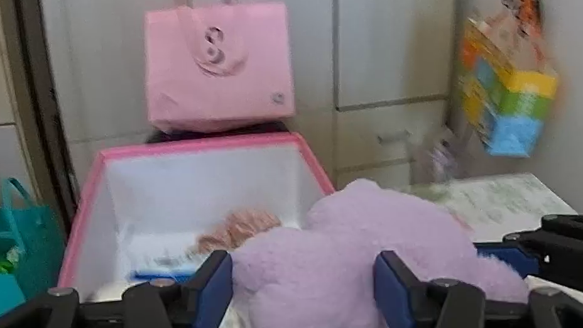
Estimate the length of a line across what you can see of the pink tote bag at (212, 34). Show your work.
True span ≈ 30.8 cm
Edges: (145, 39), (287, 30)
Span in the image = sqrt((287 - 145)^2 + (39 - 30)^2) = 142 px
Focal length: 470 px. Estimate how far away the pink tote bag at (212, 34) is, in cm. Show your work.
Distance from the camera = focal length * true span / span in the image = 470 * 30.8 / 142 = 101.9 cm
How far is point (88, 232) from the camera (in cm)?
34.6
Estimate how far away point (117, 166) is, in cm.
43.6
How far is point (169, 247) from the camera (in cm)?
46.5
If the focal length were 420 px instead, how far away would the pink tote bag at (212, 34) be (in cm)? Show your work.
Distance from the camera = focal length * true span / span in the image = 420 * 30.8 / 142 = 91.1 cm
